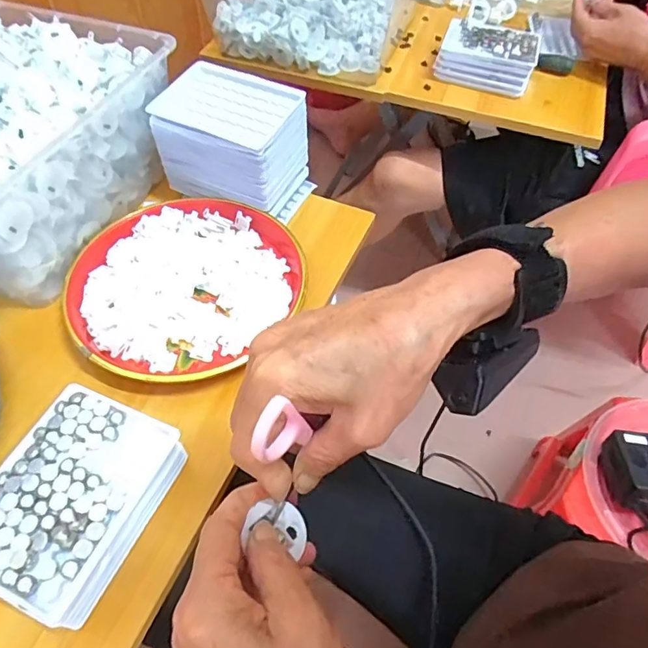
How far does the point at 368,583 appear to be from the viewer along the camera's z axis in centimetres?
43.3

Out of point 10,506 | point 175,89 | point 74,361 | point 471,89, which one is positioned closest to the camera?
point 10,506

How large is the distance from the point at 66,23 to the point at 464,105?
0.496 meters

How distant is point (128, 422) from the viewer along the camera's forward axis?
368mm

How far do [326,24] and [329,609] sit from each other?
734 millimetres

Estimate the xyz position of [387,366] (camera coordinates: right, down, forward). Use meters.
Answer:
(0.026, 0.018, 0.213)

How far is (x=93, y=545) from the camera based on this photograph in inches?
12.54

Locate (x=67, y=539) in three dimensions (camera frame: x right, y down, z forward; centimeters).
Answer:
(-16.0, 13.4, 32.1)

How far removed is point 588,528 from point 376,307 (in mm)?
532

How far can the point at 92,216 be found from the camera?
0.505 m

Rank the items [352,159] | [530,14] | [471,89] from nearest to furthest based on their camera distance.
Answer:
[471,89] → [530,14] → [352,159]

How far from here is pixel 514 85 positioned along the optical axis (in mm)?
702

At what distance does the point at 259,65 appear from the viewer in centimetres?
74.5

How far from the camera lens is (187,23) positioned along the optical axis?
1121mm

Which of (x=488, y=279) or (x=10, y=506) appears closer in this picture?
(x=488, y=279)

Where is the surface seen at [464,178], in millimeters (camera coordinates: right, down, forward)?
(222, -230, 802)

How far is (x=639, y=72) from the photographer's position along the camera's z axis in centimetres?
72.7

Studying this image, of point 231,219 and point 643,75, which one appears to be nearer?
point 231,219

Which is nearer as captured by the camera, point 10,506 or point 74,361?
point 10,506

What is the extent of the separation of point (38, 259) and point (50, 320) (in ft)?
0.187

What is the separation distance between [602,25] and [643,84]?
0.112 m

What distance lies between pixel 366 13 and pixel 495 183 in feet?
1.050

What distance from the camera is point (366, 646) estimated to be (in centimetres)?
44.8
